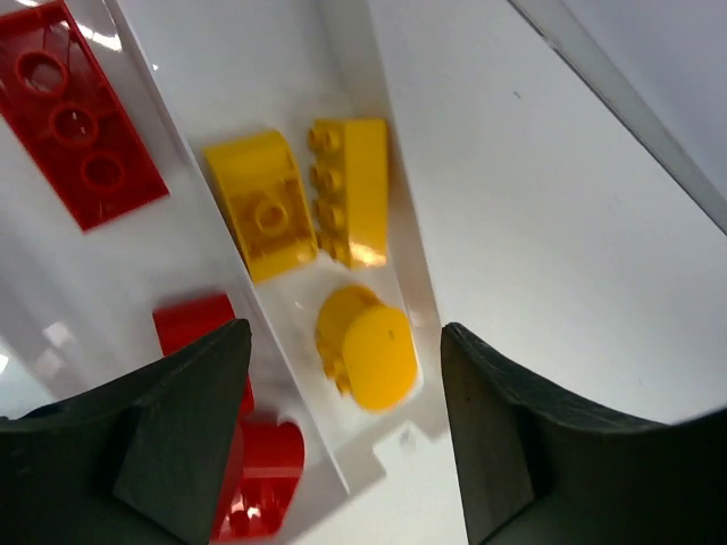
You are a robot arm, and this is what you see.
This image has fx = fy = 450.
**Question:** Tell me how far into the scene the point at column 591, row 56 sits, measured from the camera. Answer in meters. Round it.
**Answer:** 0.26

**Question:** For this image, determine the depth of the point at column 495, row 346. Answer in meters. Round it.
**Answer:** 0.31

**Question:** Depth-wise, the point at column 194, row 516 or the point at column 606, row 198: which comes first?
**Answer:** point at column 194, row 516

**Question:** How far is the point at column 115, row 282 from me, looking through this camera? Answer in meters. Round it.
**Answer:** 0.17

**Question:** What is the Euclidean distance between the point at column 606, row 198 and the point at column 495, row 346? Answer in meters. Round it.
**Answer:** 0.13

